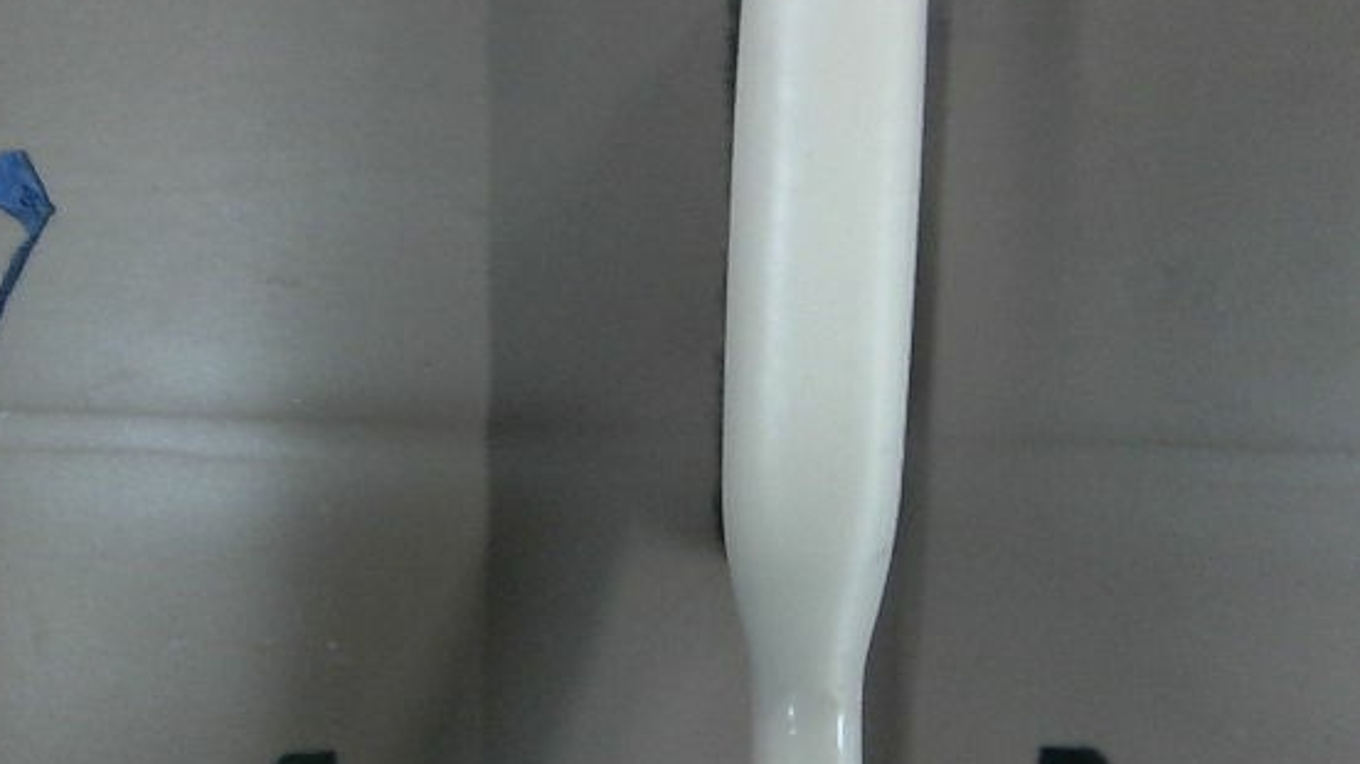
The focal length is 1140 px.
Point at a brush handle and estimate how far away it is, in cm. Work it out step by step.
Position in the image: (829, 112)
Opposite edges: (726, 444), (901, 452)
Apparent size = √((901 - 726)² + (452 - 444)²) = 175 px
Actual size ≈ 3.7 cm
Distance from the camera = focal length × actual size / apparent size = 1140 × 3.7 / 175 = 24.1 cm
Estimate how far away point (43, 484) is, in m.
0.295
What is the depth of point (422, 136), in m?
0.288
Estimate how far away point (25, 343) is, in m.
0.292
